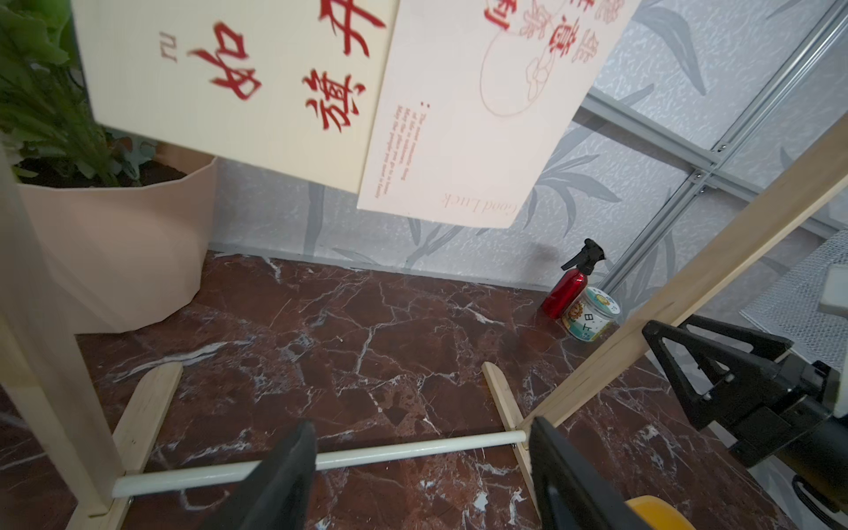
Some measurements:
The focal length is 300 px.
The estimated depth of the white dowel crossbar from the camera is 24.3 centimetres.
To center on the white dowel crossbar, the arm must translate left.
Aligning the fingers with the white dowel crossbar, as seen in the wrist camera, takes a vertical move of 17.1 centimetres down.
